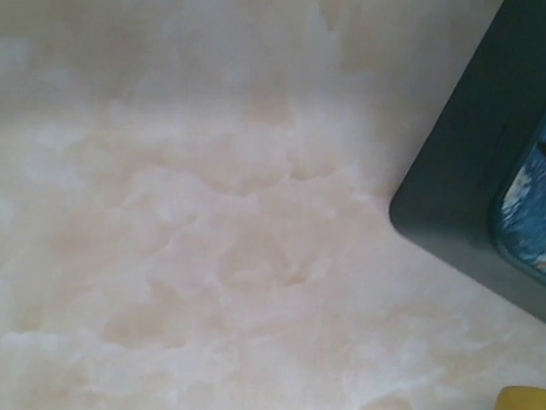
(1) distance camera the surface at column 195, row 339
In mm, please. A rough figure will do.
Solution: 204 mm
(2) What is the true 3D distance from the surface at column 391, row 233 to the surface at column 195, row 339 (mm)? A rough figure will do.
Solution: 96 mm
(3) What's the depth to the surface at column 161, row 195 (mm)? A rough figure will do.
Solution: 201 mm
(4) How much is the distance from the surface at column 161, row 195 to the surface at column 226, row 57 (mm)? A rough figure will do.
Solution: 63 mm
(5) Would you say the surface at column 391, row 233 lies more than 100 mm from where the camera is? (yes/no)
Solution: yes
